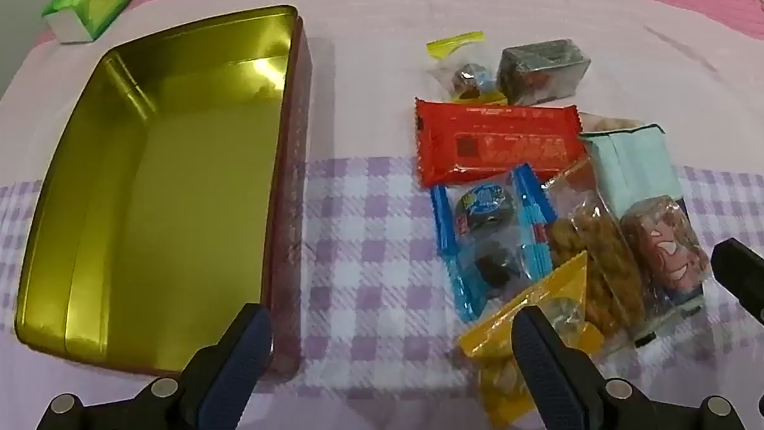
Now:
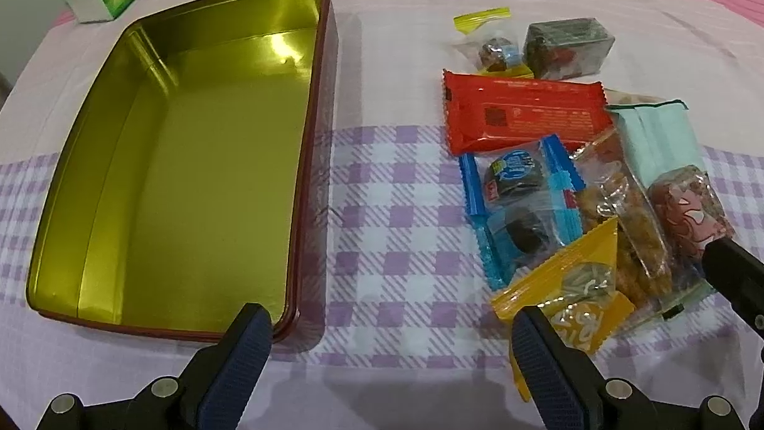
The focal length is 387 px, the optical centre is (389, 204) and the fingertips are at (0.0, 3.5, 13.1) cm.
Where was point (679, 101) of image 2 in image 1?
[656, 125]
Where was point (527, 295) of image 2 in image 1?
[499, 329]
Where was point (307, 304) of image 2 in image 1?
[283, 338]
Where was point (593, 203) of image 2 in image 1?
[564, 235]
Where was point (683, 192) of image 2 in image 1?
[655, 224]
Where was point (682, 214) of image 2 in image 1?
[654, 245]
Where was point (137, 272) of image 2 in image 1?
[121, 303]
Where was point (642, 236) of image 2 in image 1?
[614, 267]
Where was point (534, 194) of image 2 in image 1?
[504, 228]
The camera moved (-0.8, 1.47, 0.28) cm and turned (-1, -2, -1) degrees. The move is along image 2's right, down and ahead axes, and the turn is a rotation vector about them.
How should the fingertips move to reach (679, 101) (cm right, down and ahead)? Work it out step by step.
In image 1: (656, 125)
Lens distortion: too large to triangulate
Estimated depth: about 17.9 cm
Right of the camera: about 17.5 cm
Down from the camera: about -6.2 cm
Offset = (right, down, depth) - fingertips = (17.5, -6.2, 17.9) - (0.0, 3.5, 13.1) = (17.5, -9.7, 4.8) cm
Between the fingers? no
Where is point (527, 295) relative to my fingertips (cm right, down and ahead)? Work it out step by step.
In image 1: (499, 329)
Lens distortion: too large to triangulate
Estimated depth: about 14.5 cm
Right of the camera: about 5.5 cm
Down from the camera: about 3.7 cm
Offset = (right, down, depth) - fingertips = (5.5, 3.7, 14.5) - (0.0, 3.5, 13.1) = (5.5, 0.2, 1.4) cm
Between the fingers? no
